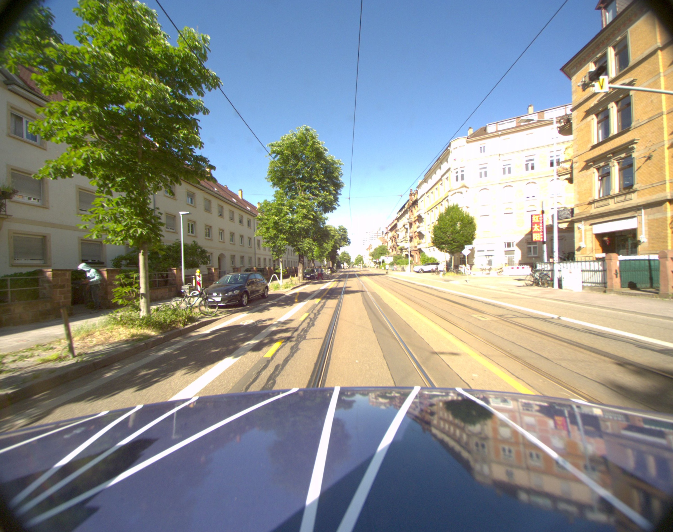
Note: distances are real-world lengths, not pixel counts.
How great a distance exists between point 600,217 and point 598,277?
8857mm

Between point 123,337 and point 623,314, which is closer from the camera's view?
point 123,337

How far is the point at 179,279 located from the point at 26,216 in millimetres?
7138

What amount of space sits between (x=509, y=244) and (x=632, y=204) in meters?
25.3

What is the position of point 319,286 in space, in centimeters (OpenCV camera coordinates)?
(-159, 150, 2025)

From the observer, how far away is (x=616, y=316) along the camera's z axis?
23.3 ft

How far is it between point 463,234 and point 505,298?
20.9 m

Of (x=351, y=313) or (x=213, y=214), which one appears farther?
(x=213, y=214)

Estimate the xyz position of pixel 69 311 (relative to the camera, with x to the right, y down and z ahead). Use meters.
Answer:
(-8.92, 1.43, 7.84)

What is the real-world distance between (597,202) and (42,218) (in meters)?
32.2

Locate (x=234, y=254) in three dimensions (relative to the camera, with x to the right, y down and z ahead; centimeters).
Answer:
(-1376, -193, 3132)

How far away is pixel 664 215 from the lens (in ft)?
40.4

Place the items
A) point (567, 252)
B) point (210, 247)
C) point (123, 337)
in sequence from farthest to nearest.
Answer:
point (567, 252)
point (210, 247)
point (123, 337)

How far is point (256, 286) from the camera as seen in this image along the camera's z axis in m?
11.5

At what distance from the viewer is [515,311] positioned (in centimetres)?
795

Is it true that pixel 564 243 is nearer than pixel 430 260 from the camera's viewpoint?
Yes

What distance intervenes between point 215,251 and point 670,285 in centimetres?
3171

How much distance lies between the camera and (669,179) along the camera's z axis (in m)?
12.2

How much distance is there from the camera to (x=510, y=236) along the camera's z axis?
33115mm

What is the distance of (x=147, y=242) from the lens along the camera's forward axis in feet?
19.0

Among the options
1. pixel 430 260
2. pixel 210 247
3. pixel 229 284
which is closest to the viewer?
pixel 229 284

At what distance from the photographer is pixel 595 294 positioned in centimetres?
1019

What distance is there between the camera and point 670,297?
779cm
